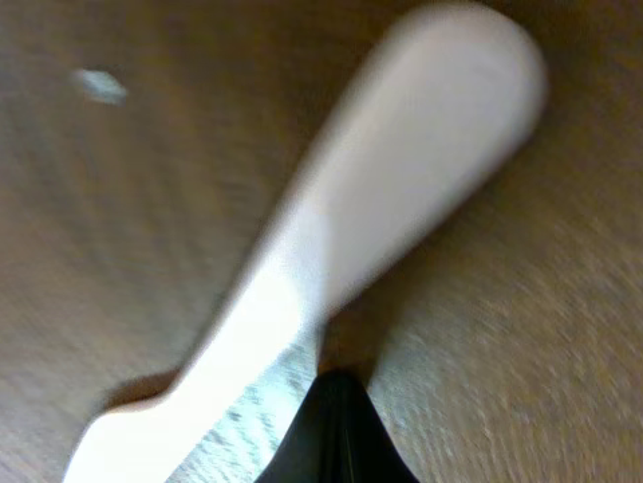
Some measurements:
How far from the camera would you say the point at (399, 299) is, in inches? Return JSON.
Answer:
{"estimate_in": 3}
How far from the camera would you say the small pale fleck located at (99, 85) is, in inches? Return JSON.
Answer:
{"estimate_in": 3}
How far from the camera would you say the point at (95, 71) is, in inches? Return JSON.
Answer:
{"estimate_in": 3}
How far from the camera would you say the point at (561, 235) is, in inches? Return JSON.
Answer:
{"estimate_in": 3}
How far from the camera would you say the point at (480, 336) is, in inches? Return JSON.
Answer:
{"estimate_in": 3}
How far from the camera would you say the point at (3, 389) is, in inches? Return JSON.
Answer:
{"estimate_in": 4}
